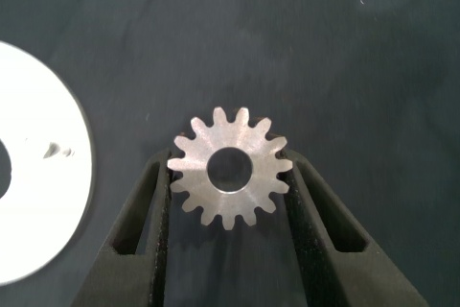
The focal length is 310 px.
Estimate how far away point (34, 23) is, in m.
0.17
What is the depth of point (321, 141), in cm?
17.2
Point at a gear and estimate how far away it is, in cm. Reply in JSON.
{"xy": [226, 134], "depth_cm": 10.4}
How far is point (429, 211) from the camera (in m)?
0.17
